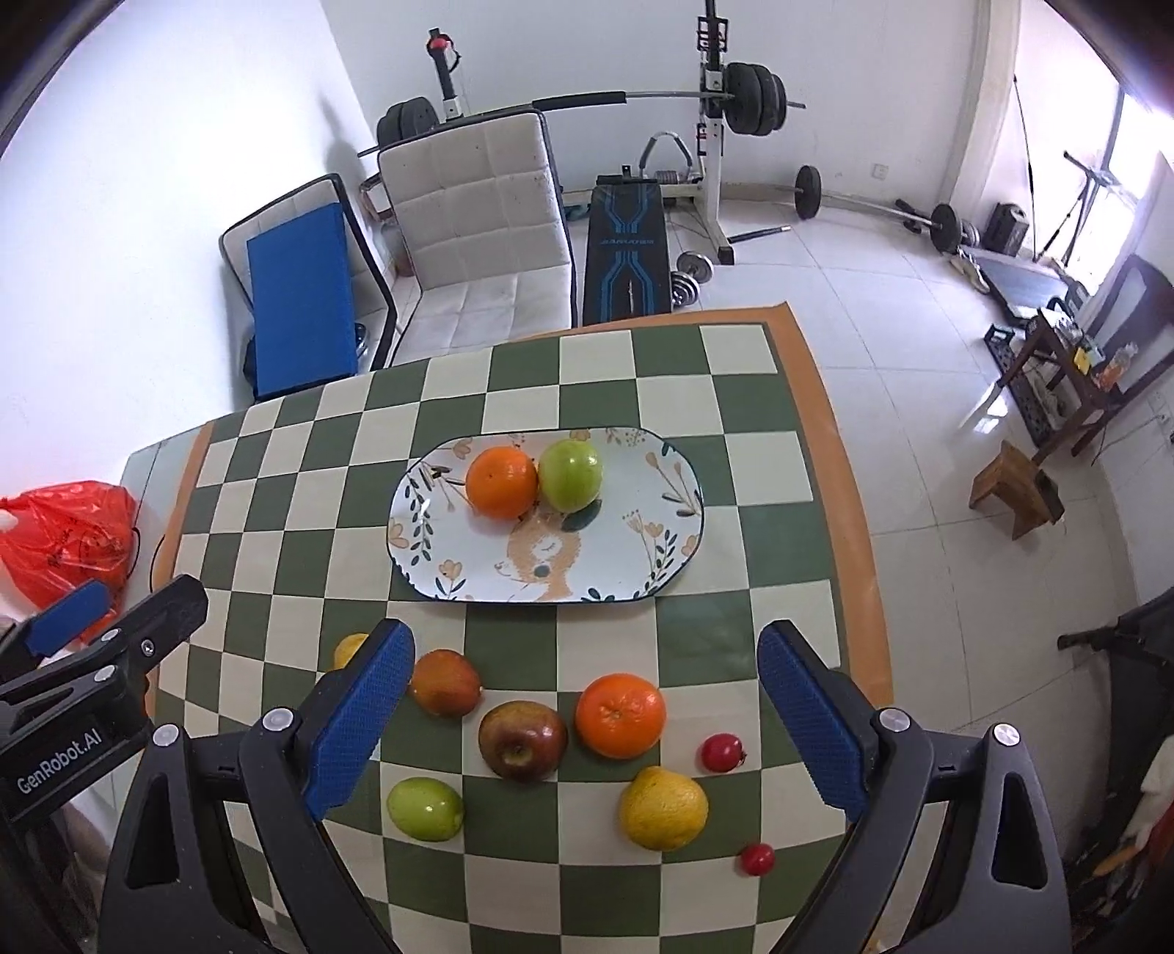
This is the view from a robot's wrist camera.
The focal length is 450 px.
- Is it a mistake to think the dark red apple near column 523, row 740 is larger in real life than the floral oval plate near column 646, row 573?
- Yes.
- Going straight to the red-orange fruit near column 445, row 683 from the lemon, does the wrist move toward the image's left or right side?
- Left.
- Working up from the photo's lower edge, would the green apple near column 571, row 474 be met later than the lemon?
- Yes.
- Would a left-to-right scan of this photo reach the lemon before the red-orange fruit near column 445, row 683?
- No.
